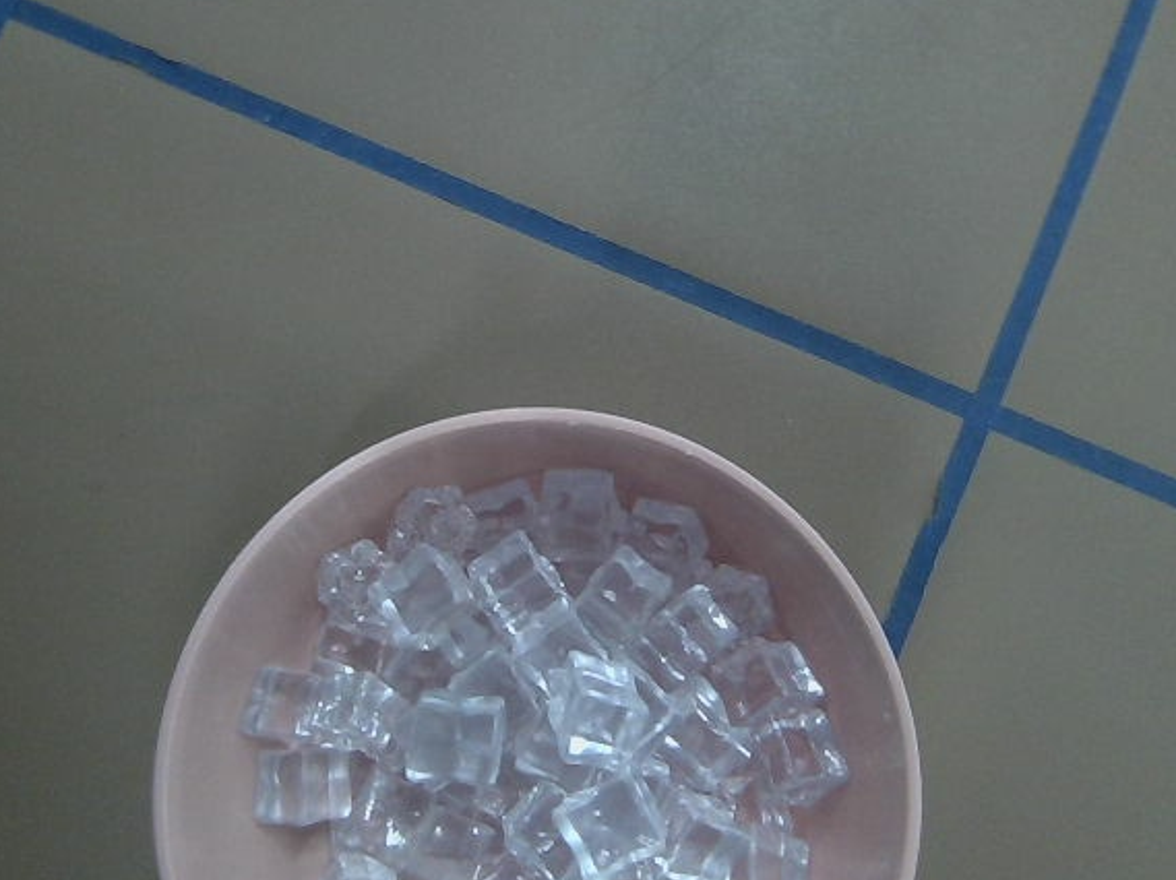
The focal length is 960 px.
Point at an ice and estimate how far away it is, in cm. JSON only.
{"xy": [451, 734], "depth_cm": 29.3}
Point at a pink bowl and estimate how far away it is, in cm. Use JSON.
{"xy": [234, 874], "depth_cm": 27.9}
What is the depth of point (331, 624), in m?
0.304
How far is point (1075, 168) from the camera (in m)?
0.365
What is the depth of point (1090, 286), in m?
0.362
